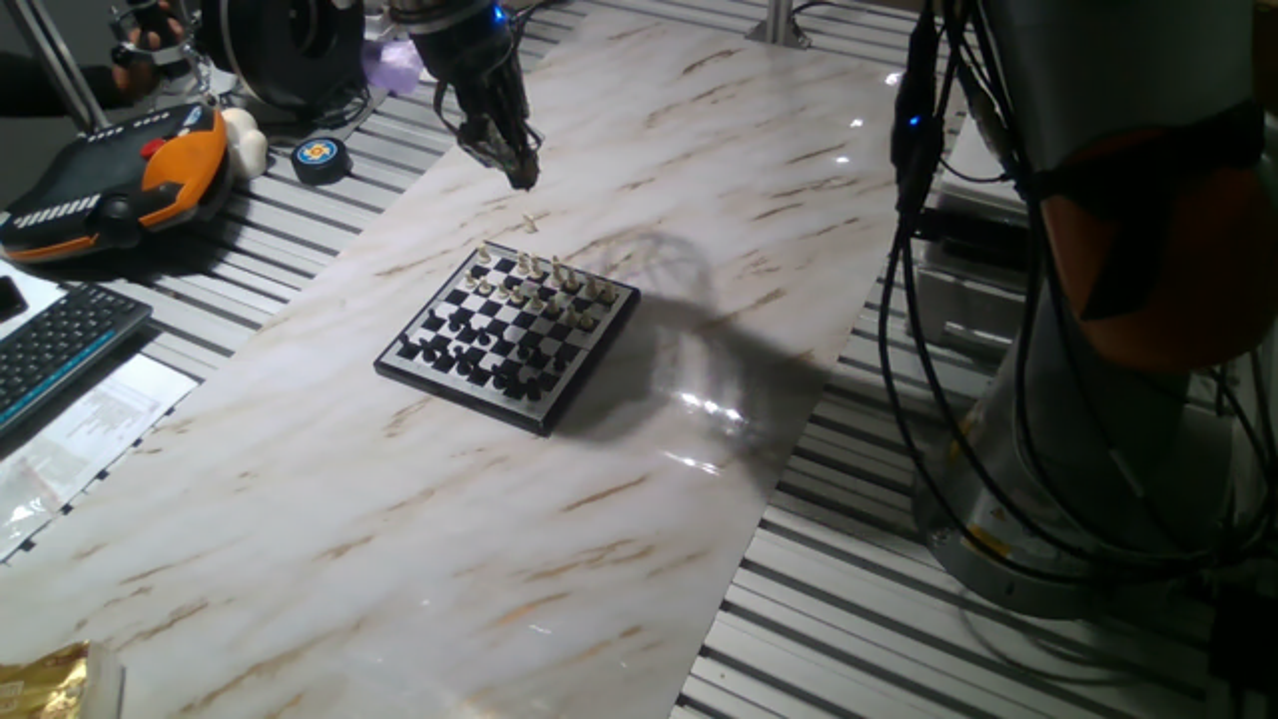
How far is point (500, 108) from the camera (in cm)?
76.2
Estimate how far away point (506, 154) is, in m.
0.77
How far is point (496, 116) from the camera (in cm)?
76.3
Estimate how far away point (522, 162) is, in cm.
81.1
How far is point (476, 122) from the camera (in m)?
0.74
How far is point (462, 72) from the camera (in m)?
0.72
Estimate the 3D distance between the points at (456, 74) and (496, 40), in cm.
4.1
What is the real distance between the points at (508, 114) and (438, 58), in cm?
7.8
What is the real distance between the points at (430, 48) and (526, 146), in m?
0.14
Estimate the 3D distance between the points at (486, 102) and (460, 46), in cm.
5.3
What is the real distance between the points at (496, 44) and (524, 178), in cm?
13.3
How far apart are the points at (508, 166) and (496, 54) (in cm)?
11.3
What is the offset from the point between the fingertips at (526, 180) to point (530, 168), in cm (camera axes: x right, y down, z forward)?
0.4, -1.0, -0.3
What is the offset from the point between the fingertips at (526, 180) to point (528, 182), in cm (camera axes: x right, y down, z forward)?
0.3, 0.4, -1.3
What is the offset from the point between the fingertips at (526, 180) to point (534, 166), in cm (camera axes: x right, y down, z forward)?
0.8, -1.2, -0.6
